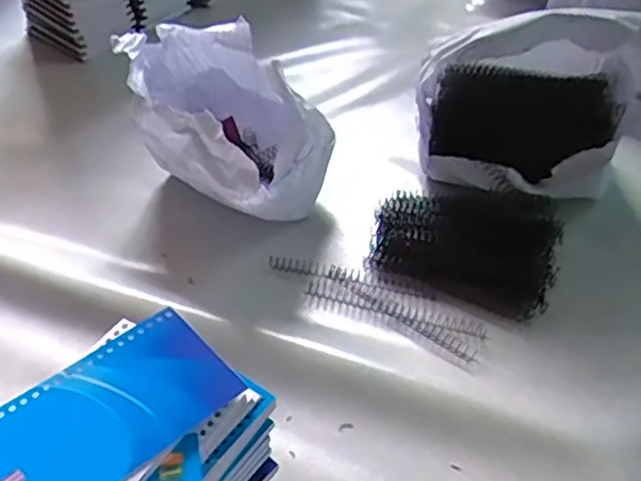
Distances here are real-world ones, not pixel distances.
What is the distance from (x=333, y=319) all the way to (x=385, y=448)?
11.6 cm

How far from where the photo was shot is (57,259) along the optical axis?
61.2cm

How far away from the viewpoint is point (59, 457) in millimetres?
330

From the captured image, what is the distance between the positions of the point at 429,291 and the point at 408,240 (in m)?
0.05

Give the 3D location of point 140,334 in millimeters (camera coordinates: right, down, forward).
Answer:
(-103, 54, 382)

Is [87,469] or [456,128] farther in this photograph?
[456,128]

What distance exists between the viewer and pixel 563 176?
24.42 inches

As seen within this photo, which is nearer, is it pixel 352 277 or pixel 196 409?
pixel 196 409

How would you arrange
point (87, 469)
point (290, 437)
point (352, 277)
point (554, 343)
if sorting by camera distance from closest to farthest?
point (87, 469)
point (290, 437)
point (554, 343)
point (352, 277)

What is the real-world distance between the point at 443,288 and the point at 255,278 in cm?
16.7

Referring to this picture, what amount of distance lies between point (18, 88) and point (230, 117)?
0.30 metres

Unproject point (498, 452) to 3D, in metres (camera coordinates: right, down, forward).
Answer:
(0.126, 0.149, 0.471)

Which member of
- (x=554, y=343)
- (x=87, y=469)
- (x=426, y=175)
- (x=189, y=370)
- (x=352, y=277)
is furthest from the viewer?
(x=426, y=175)

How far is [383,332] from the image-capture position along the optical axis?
0.54 metres

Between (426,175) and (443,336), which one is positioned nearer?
(443,336)

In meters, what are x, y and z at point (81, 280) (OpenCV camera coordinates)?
(-0.213, 0.036, 0.596)

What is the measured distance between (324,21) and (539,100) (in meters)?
0.46

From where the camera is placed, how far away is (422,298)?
57.0 centimetres

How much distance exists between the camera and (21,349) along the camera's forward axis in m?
0.56

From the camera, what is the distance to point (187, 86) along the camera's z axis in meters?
0.69

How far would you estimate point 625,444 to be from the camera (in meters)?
0.48

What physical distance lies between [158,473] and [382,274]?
0.30 m

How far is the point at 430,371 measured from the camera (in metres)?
0.52
